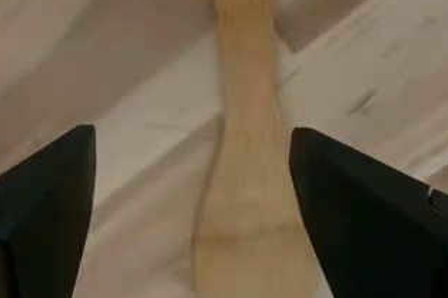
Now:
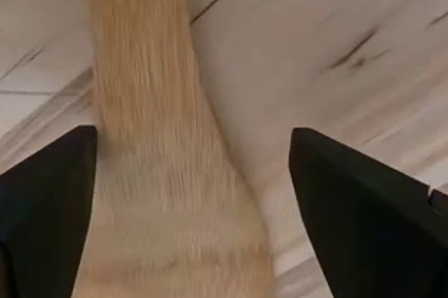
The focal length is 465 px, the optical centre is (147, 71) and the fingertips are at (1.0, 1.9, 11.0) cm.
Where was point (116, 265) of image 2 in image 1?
[222, 235]
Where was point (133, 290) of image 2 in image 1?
[235, 252]
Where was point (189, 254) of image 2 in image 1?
[270, 228]
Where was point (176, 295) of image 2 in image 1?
[260, 257]
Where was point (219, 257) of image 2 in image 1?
[289, 230]
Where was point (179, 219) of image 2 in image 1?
[267, 204]
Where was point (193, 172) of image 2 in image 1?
[277, 174]
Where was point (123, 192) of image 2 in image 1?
[236, 186]
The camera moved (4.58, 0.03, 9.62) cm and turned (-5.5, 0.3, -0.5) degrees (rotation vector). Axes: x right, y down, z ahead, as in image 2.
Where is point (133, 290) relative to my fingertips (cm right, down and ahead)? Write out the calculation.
In image 1: (235, 252)
Lens distortion: small
Without the rotation = (235, 252) rotated by (5.5, -0.3, 0.5) degrees = (228, 203)
Disparity in x = 228 - 133 = 95 px
Pixels from centre = 228 - 147 = 81 px
Depth = (focal length × move right - pixels from centre × move ahead) / disparity = (465 × 4.58 - 81 × 9.62) / 95 = (2129.7 - 779.22) / 95 = 1350.48 / 95 = 14.2 cm
Right of the camera = (x - centre x) × depth / focal length = (133 - 147) × 14.2 / 465 = -0.4 cm
Down from the camera = (y - centre y) × depth / focal length = (290 - 71) × 14.2 / 465 = 6.7 cm
Offset = (right, down, depth) - fingertips = (-0.4, 6.7, 14.2) - (1.0, 1.9, 11.0) = (-1.4, 4.8, 3.2) cm
Between the fingers? no
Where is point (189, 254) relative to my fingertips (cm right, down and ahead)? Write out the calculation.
In image 1: (270, 228)
Lens distortion: small
Without the rotation = (270, 228) rotated by (5.5, -0.3, 0.5) degrees = (263, 181)
Disparity in x = 263 - 189 = 74 px
Pixels from centre = 263 - 147 = 116 px
Depth = (focal length × move right - pixels from centre × move ahead) / disparity = (465 × 4.58 - 116 × 9.62) / 74 = (2129.7 - 1115.92) / 74 = 1013.78 / 74 = 13.7 cm
Right of the camera = (x - centre x) × depth / focal length = (189 - 147) × 13.7 / 465 = 1.2 cm
Down from the camera = (y - centre y) × depth / focal length = (254 - 71) × 13.7 / 465 = 5.4 cm
Offset = (right, down, depth) - fingertips = (1.2, 5.4, 13.7) - (1.0, 1.9, 11.0) = (0.2, 3.5, 2.7) cm
Between the fingers? no
